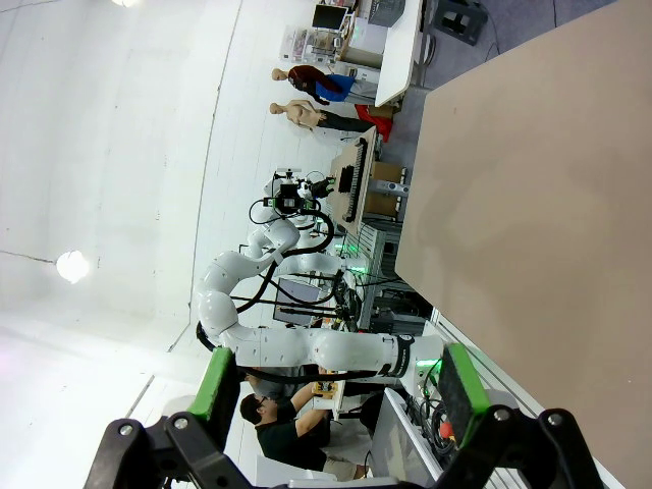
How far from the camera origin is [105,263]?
5.104 metres

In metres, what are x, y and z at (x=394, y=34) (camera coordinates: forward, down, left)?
(1.618, -1.095, -0.343)

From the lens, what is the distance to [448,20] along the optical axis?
247.8 centimetres

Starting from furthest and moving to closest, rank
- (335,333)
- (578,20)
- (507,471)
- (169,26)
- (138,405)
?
(169,26), (138,405), (335,333), (507,471), (578,20)

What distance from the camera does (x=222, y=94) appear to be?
4.733 m

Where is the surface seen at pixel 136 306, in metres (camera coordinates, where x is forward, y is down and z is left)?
(5.291, 0.889, 3.053)

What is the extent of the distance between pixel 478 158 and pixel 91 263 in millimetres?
6001

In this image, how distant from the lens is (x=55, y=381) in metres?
3.320

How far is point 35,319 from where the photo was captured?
436.1 centimetres

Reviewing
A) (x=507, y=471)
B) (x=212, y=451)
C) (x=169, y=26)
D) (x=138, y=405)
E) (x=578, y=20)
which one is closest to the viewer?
(x=212, y=451)

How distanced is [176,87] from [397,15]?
13.743 feet

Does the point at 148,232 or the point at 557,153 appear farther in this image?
the point at 148,232

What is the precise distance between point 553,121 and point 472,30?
2.547 metres

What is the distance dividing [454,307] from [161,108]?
205.71 inches

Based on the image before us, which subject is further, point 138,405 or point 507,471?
point 138,405

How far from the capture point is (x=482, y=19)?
2.250 m

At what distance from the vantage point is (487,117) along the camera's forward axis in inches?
27.83

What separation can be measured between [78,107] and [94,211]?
5.555 ft

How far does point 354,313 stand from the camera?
229.9 centimetres

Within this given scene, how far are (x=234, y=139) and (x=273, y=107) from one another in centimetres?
70.6

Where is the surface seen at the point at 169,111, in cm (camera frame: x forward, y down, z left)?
(470.9, -200.2, 226.9)

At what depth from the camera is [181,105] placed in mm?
4708

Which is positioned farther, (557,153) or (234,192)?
(234,192)
